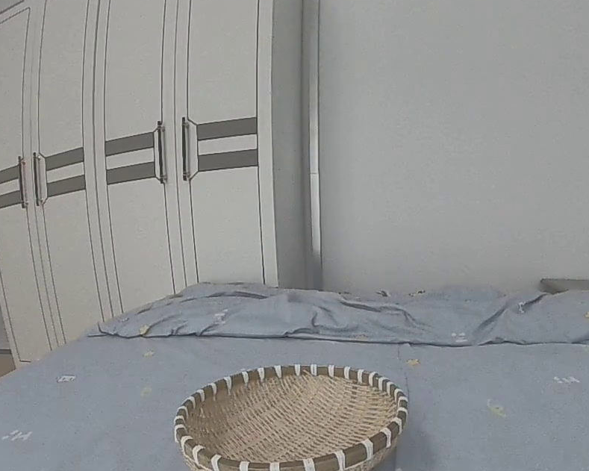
Question: Tell which is farther away: point <148, 51> or point <369, 98>.
Answer: Point <369, 98> is further away.

Question: quick q: point <349, 73> under 1.4 meters from the cam? Answer yes or no.
Answer: no

Question: How far apart are point <148, 51> and point <369, 98> in real space, point to point? In metres, please.
Answer: Approximately 1.01 meters.

Question: In terms of depth, which comes first from the camera: point <469, 333> or point <298, 449>?
Answer: The closer one is point <298, 449>.

Question: Find the distance between point <72, 91> and point <469, 333>. In metres, please.
Answer: Around 1.86 meters.

Question: Would you say point <72, 91> is behind point <460, 313>, depth-wise, from the camera's view? Answer yes or no.
Answer: yes

